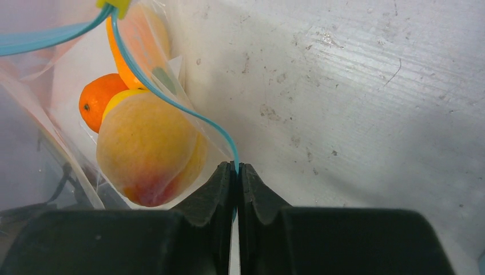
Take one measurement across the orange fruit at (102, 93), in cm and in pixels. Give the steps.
Actual size ≈ 6.2 cm
Edges: (84, 119), (116, 73)
Apparent size = √((116 − 84)² + (119 − 73)²) = 56 px
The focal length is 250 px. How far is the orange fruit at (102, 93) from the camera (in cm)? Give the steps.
Distance = focal length × actual size ÷ apparent size = 250 × 6.2 ÷ 56 = 27.7 cm
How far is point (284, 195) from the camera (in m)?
0.222
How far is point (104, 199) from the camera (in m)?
0.409
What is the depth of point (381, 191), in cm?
17.8
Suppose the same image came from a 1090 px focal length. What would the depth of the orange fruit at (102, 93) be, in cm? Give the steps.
Distance = focal length × actual size ÷ apparent size = 1090 × 6.2 ÷ 56 = 120.7 cm
